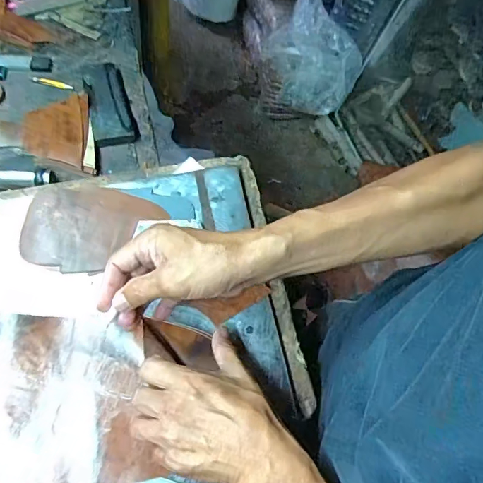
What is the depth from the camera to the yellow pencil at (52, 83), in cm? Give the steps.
Opposite edges: (31, 78), (74, 88)
Physical span across the line of sight ≈ 6.3 cm
Span in the image = sqrt((74 - 31)^2 + (88 - 78)^2) = 44 px
Focal length ≈ 430 px
Distance = focal length * physical span / span in the image = 430 * 6.3 / 44 = 61.6 cm
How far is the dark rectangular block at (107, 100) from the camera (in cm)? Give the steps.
Opposite edges: (101, 64), (118, 145)
Physical span across the line of sight ≈ 11.6 cm
Span in the image = sqrt((118 - 101)^2 + (145 - 64)^2) = 83 px
Distance = focal length * physical span / span in the image = 430 * 11.6 / 83 = 60.1 cm
